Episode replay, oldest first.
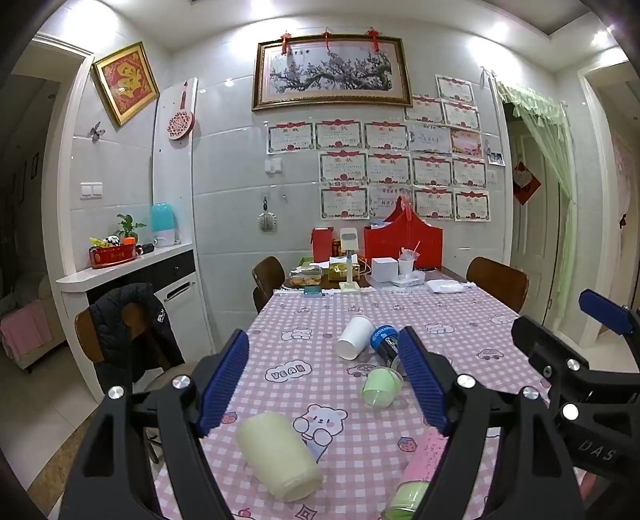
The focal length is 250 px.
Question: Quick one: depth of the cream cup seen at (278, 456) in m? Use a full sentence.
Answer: From the lens, the cream cup seen at (278, 456) is about 0.21m away.

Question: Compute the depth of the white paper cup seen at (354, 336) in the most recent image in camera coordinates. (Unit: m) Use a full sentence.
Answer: The white paper cup seen at (354, 336) in the most recent image is at a depth of 0.51m.

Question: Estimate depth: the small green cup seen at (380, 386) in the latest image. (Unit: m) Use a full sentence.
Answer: The distance from the camera to the small green cup seen at (380, 386) in the latest image comes out to 0.35m.

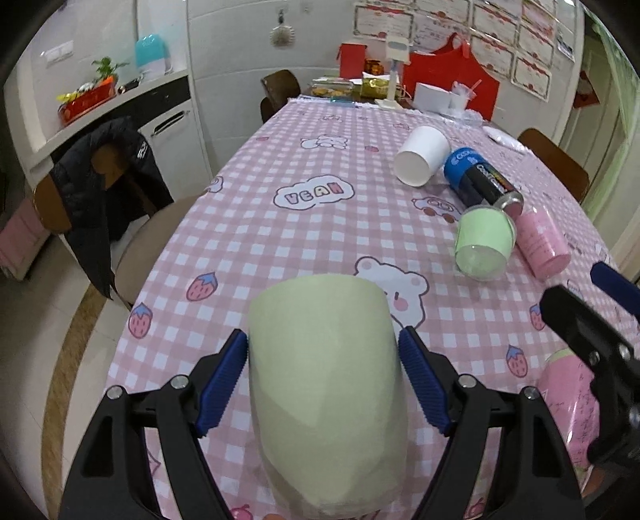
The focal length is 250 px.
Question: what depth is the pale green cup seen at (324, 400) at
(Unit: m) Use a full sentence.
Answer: The estimated depth of the pale green cup seen at (324, 400) from the camera is 0.08m.

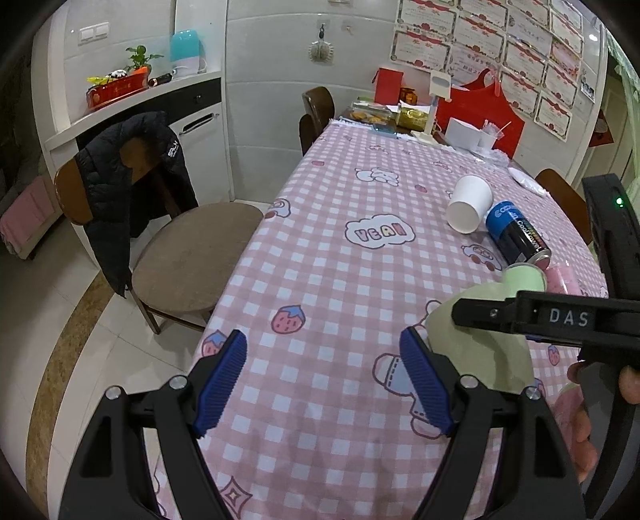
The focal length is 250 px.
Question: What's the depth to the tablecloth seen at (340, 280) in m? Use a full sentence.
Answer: In camera coordinates, the tablecloth seen at (340, 280) has a depth of 0.24m.

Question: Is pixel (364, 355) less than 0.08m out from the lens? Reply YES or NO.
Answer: NO.

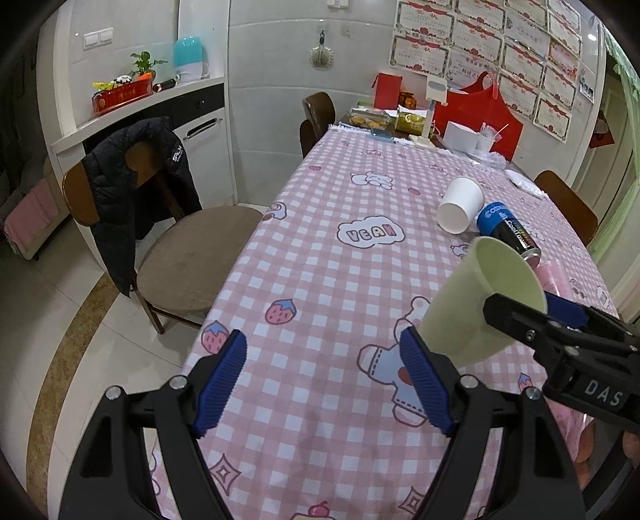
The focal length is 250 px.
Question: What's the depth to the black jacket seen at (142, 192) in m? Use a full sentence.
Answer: In this image, the depth of the black jacket seen at (142, 192) is roughly 0.67m.

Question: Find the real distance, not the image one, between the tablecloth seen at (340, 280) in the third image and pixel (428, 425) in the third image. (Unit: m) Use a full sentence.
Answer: The straight-line distance between the tablecloth seen at (340, 280) in the third image and pixel (428, 425) in the third image is 0.16m.

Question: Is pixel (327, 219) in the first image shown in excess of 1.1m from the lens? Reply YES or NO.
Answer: YES.

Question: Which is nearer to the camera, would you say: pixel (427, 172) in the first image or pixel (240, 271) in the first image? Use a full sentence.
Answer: Between pixel (427, 172) in the first image and pixel (240, 271) in the first image, the lens is nearest to pixel (427, 172) in the first image.

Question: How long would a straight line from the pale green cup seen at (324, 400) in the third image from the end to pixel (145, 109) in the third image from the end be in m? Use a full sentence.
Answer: The distance of the pale green cup seen at (324, 400) in the third image from the end from pixel (145, 109) in the third image from the end is about 1.23m.

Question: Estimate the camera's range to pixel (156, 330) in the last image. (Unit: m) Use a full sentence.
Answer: The depth at pixel (156, 330) in the last image is 0.89m.

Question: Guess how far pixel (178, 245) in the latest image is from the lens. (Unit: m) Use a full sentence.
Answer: Pixel (178, 245) in the latest image has a depth from the camera of 0.71m.

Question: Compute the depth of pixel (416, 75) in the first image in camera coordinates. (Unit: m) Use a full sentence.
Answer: Pixel (416, 75) in the first image has a depth from the camera of 1.15m.

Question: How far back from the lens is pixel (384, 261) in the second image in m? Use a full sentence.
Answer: Measured from the camera, pixel (384, 261) in the second image is 0.22m away.

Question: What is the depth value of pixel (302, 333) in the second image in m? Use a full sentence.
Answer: Pixel (302, 333) in the second image appears at a camera distance of 0.10m.

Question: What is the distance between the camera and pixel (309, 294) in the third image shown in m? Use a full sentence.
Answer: The distance between the lens and pixel (309, 294) in the third image shown is 0.23m.

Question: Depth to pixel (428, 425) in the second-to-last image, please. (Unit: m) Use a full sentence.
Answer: The camera is separated from pixel (428, 425) in the second-to-last image by 0.15m.

